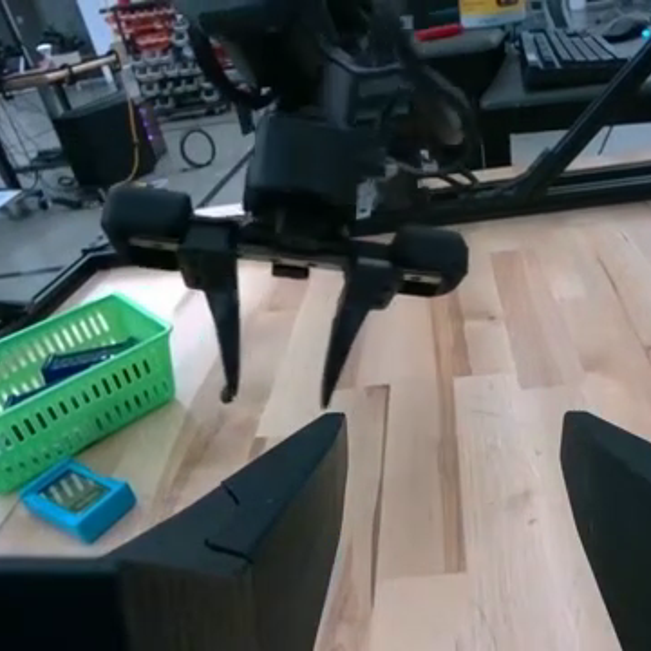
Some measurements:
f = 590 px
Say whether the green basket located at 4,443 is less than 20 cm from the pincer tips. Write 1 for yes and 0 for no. 0
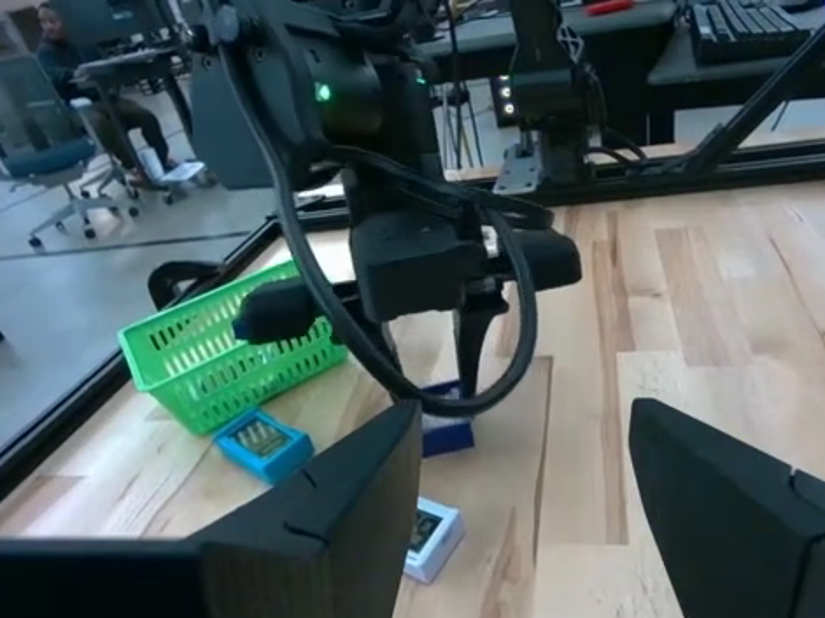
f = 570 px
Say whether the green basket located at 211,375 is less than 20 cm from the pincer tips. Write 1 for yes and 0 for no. 0
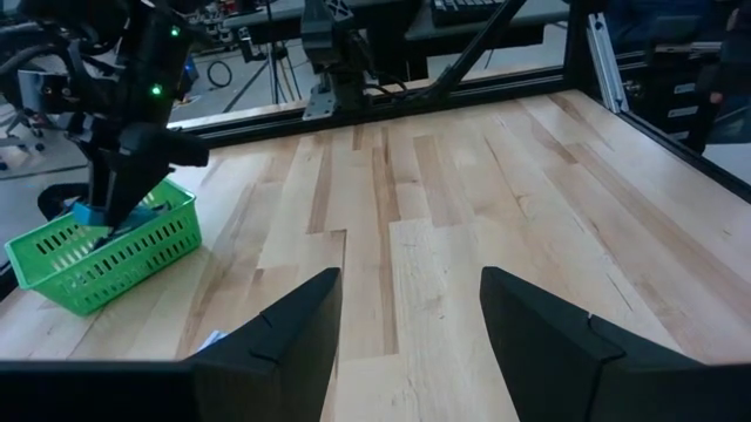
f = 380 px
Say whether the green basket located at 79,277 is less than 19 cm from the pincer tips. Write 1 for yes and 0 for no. 0
